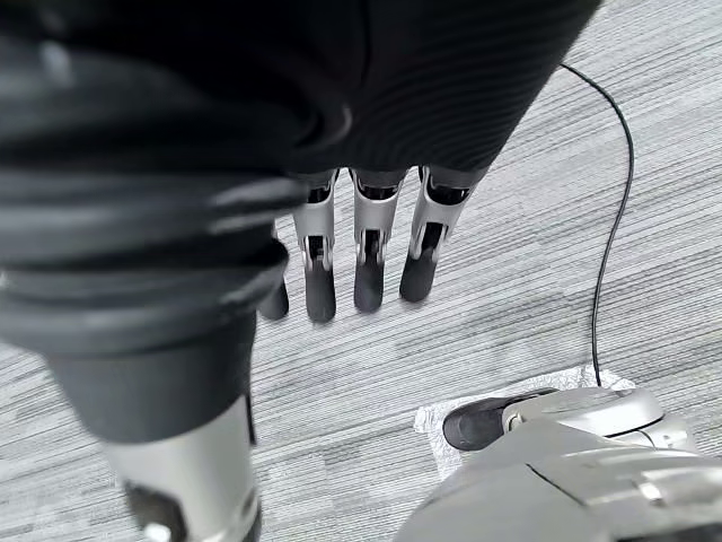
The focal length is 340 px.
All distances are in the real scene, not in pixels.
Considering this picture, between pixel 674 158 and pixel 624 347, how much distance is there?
0.295 metres

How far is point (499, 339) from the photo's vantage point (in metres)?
0.532

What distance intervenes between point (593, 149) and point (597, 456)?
0.548 metres

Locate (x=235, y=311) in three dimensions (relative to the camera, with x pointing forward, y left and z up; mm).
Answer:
(59, 20, -5)

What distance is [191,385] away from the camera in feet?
0.209

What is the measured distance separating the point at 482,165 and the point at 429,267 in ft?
0.224

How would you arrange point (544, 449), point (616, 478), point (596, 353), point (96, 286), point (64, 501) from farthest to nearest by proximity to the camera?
point (64, 501), point (596, 353), point (544, 449), point (616, 478), point (96, 286)

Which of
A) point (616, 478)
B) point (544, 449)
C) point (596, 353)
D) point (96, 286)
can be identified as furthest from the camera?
point (596, 353)

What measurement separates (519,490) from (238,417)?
0.458ft

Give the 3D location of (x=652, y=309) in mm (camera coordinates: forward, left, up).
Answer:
(481, -435, -36)

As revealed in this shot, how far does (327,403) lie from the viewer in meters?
0.604

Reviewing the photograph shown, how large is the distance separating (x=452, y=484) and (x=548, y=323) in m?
0.413

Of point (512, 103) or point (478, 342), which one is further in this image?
point (478, 342)

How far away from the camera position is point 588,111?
0.546 meters

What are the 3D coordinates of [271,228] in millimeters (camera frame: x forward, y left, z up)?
(61, 14, 10)

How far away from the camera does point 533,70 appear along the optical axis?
0.181 ft

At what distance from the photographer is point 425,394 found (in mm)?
553

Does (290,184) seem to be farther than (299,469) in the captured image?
No

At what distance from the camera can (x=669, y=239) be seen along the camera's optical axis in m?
0.487

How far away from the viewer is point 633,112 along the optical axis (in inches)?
20.68

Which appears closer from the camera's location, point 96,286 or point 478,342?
point 96,286

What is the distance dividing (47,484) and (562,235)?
1.236 meters

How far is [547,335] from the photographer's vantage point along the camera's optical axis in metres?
0.513
